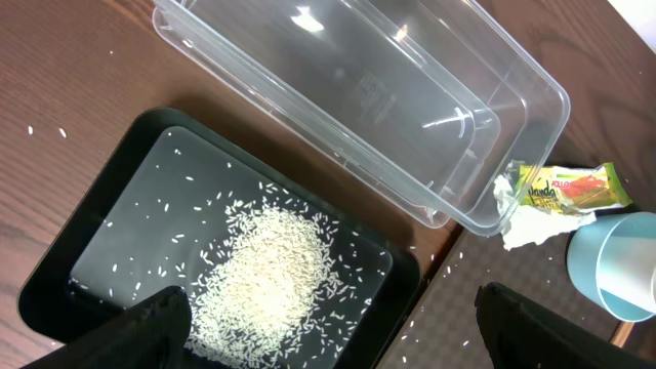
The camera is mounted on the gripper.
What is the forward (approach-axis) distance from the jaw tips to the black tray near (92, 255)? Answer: about 14.6 cm
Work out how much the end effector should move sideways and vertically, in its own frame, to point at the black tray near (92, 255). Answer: 19.5 cm left, 9.9 cm down
